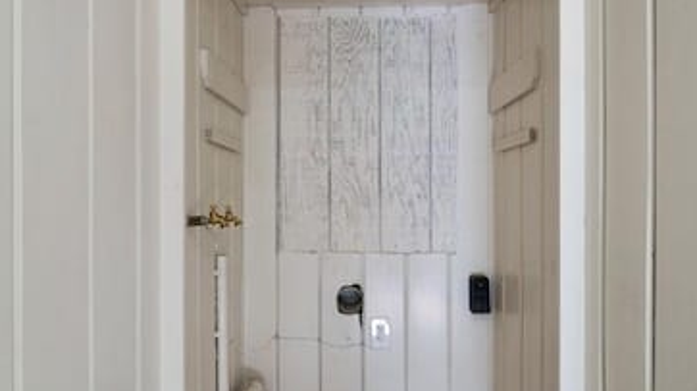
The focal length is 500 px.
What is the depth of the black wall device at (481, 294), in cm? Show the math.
Edges: (479, 273), (480, 315)
Actual span ~ 16.4 cm
Span in pixels = sqrt((480 - 479)**2 + (315 - 273)**2) = 42 px
Depth = focal length * actual span / span in pixels = 500 * 16.4 / 42 = 195.2 cm
